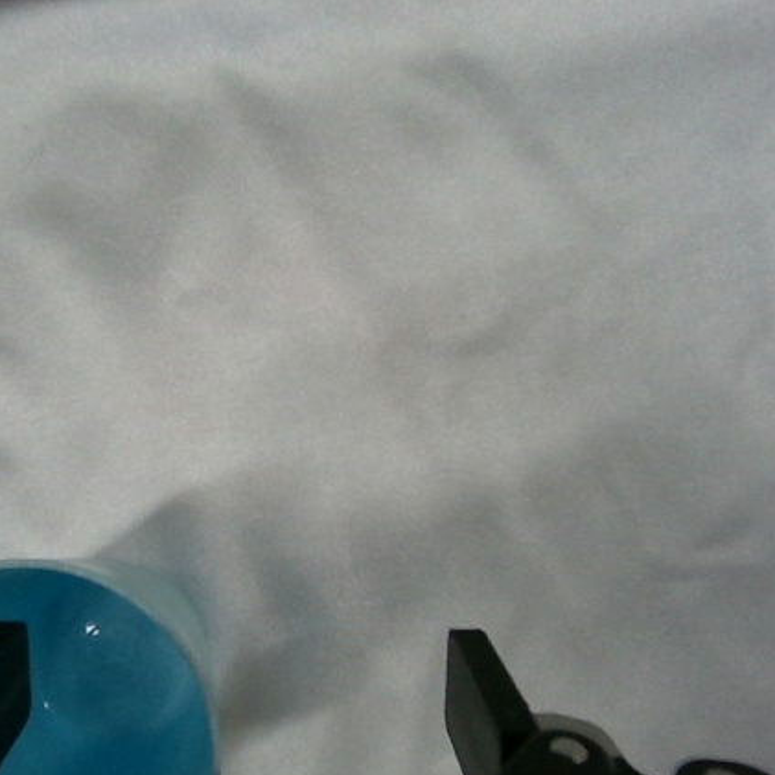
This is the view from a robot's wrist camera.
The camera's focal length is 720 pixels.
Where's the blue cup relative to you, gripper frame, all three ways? Left 0.039 m, then down 0.047 m, then forward 0.042 m.
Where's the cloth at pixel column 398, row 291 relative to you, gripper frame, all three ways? Right 0.048 m, then up 0.088 m, then forward 0.077 m.
